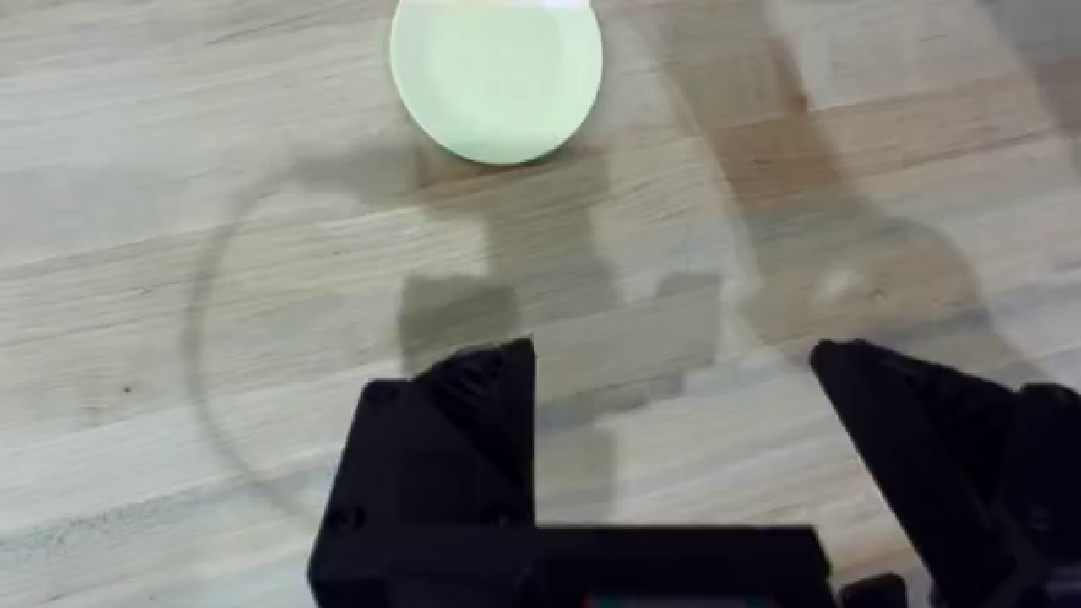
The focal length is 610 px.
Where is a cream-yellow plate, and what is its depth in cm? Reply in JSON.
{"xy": [497, 59], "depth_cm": 33.6}
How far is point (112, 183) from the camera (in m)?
0.319
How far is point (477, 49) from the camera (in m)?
0.333
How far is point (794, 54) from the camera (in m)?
0.365
